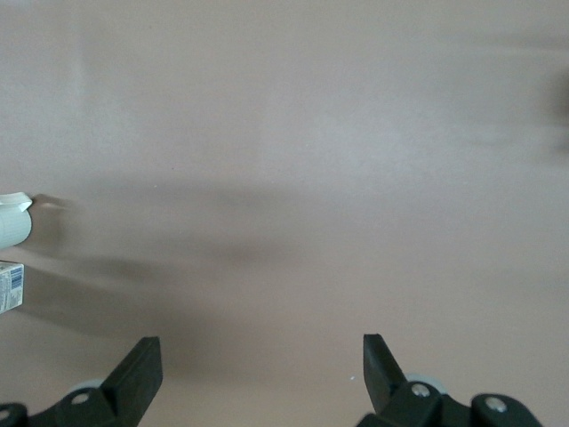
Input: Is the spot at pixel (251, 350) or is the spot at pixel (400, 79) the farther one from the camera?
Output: the spot at pixel (251, 350)
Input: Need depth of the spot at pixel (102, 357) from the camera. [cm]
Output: 58.8 cm
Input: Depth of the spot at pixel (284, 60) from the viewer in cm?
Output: 49.6 cm
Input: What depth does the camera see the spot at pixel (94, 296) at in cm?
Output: 57.3 cm
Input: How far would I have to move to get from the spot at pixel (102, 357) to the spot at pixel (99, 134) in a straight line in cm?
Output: 37.5 cm
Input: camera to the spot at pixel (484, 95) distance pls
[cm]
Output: 48.6 cm
